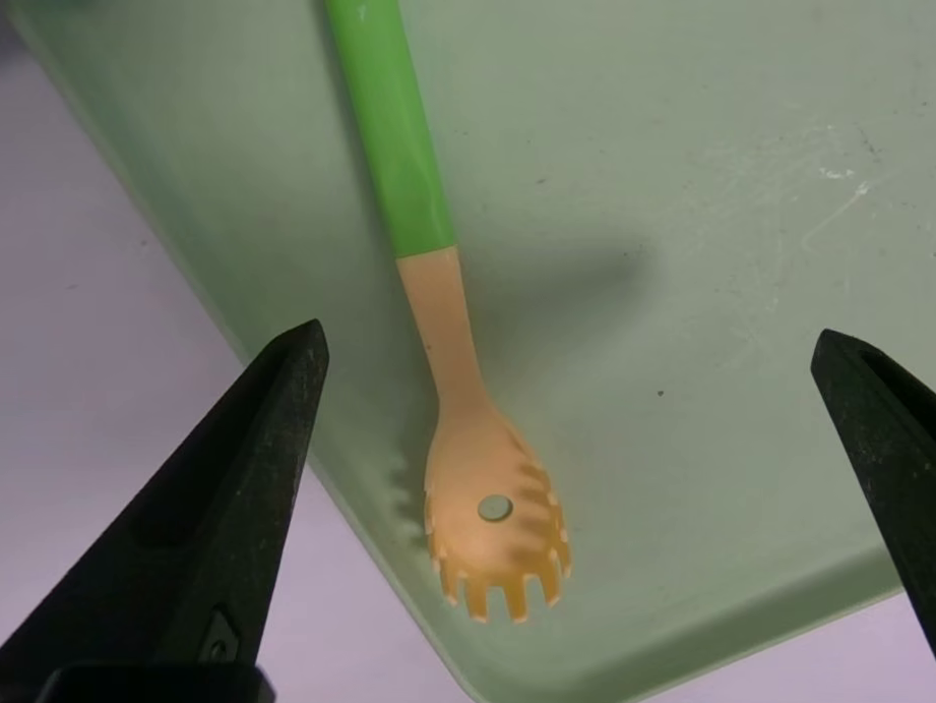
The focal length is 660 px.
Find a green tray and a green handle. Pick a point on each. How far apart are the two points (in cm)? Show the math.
Green tray: pixel (746, 174), depth ≈ 15.9 cm
Green handle: pixel (380, 84), depth ≈ 13.2 cm
Difference in the image plane ≈ 8.4 cm
Depth difference = 15.9 - 13.2 = 2.7 cm
Total distance = √(difference in the image plane² + depth difference²) = √(8.4² + 2.7²) = 8.8 cm
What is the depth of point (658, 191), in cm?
15.8
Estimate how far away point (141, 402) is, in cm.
16.7
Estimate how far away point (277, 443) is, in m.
0.098
